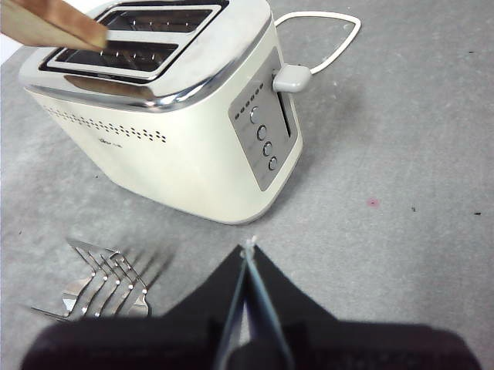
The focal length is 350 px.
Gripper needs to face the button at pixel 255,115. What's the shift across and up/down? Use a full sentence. Before approaching the button at pixel 255,115, the arm must first move 0.002 m to the right and 0.021 m up.
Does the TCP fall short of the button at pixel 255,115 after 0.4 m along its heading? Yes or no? No.
